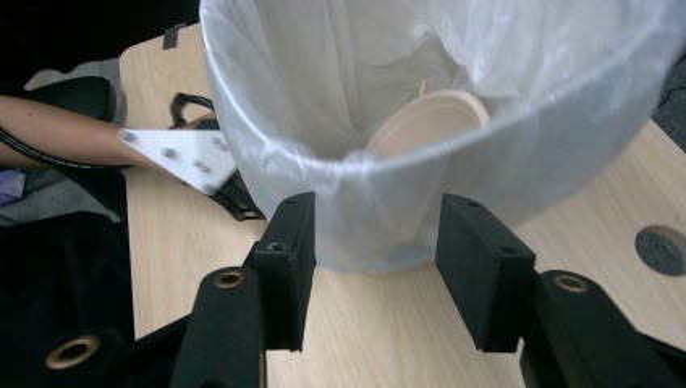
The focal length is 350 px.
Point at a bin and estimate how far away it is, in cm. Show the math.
Pixel: (526, 162)
Opposite edges: (225, 136), (633, 136)
Span in pixels = 633 − 225 = 408 px
True span ≈ 18.1 cm
Distance = focal length × true span / span in pixels = 350 × 18.1 / 408 = 15.5 cm
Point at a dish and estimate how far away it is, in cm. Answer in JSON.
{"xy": [429, 122], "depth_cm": 33.0}
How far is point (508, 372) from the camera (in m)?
0.301
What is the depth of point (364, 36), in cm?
28.8
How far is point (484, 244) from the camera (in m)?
0.076
